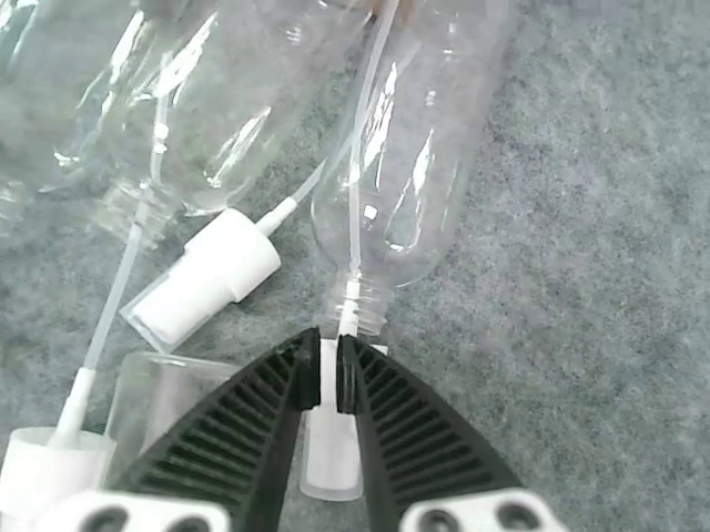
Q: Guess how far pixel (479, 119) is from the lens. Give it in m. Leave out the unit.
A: 0.184
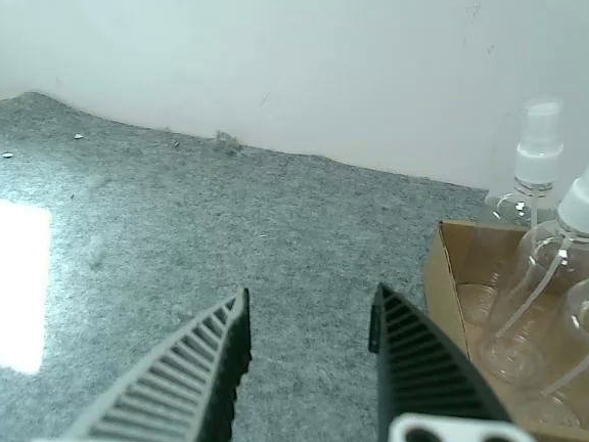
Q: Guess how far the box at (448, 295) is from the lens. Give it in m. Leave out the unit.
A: 0.271
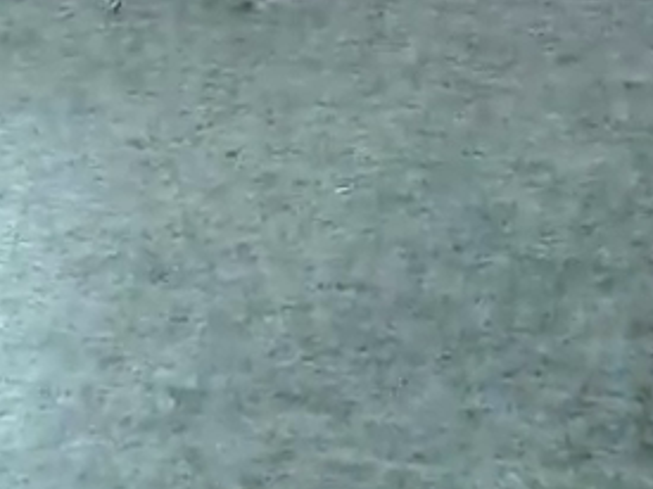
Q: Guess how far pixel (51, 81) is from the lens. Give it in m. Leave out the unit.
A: 0.448
